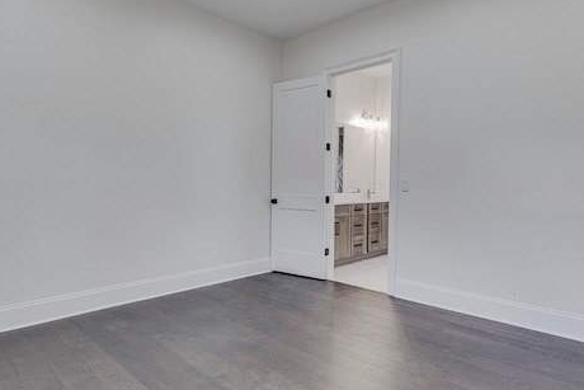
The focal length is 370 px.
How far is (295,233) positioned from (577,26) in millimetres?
3140

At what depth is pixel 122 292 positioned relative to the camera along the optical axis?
3.37 metres

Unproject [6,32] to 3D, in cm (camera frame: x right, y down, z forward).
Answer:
(-211, -120, 273)

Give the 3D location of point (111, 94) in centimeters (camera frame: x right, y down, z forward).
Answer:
(-160, -88, 328)

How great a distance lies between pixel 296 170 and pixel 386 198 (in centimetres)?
253

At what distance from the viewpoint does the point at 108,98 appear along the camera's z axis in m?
3.27

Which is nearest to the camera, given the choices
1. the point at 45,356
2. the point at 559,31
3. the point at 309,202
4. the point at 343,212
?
the point at 45,356

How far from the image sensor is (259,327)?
9.50ft

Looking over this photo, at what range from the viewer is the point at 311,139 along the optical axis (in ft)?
14.5

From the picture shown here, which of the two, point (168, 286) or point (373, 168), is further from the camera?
point (373, 168)

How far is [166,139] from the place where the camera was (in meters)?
3.69

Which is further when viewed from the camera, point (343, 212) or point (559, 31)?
point (343, 212)

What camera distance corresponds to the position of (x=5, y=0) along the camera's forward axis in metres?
2.72

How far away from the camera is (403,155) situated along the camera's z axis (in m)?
3.68

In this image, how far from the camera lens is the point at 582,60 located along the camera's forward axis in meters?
2.77

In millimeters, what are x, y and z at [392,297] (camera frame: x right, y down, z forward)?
(985, 1015, 3690)

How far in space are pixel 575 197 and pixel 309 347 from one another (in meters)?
2.21

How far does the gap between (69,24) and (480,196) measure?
370 centimetres

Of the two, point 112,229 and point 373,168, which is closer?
point 112,229

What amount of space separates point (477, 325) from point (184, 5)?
4.00m

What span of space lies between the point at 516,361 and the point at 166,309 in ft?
8.79

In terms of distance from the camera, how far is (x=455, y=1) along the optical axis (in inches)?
133

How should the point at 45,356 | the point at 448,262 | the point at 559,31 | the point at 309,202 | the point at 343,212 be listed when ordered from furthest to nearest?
the point at 343,212 → the point at 309,202 → the point at 448,262 → the point at 559,31 → the point at 45,356
